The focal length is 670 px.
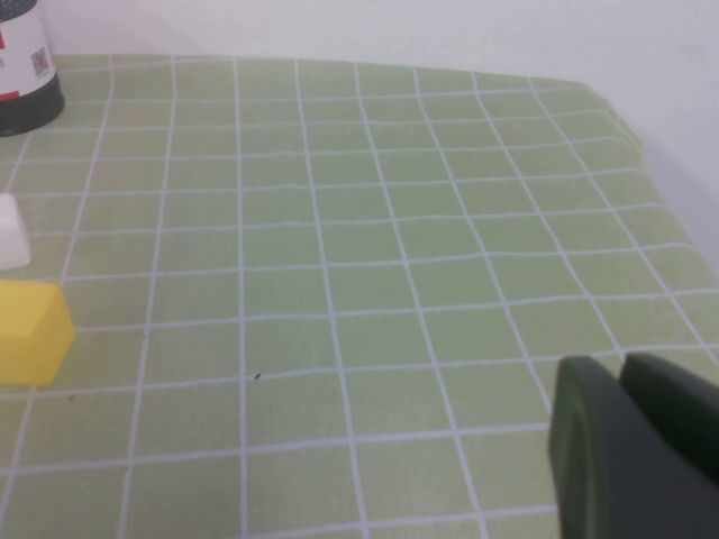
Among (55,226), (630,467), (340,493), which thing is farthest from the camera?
(55,226)

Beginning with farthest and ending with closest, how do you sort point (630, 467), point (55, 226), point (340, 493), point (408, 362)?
point (55, 226) → point (408, 362) → point (340, 493) → point (630, 467)

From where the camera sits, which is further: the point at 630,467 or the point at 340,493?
the point at 340,493

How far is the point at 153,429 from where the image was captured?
30.8 centimetres

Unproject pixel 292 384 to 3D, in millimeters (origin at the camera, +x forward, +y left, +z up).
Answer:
(333, 28, -53)

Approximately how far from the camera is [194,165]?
465 millimetres

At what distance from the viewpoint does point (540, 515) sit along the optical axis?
291 millimetres

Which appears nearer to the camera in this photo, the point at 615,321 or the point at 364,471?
the point at 364,471

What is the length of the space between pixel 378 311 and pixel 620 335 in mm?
134

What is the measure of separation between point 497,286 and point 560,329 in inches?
1.72

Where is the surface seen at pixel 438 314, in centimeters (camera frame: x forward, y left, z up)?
(37.6, -4.9, -2.1)

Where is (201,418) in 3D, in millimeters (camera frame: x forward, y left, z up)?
(314, 69, -65)

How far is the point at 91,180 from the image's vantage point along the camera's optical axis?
1.451ft

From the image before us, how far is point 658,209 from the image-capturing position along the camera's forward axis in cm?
46.8

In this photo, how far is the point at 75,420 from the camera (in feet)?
1.010

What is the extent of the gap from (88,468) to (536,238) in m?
0.292

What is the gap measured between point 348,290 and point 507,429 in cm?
11.7

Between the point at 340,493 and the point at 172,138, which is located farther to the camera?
the point at 172,138

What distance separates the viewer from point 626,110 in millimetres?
603

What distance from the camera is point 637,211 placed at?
0.464m

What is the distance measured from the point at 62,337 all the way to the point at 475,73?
0.406m

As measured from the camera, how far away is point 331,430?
0.315m

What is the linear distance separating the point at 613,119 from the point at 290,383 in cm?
37.7
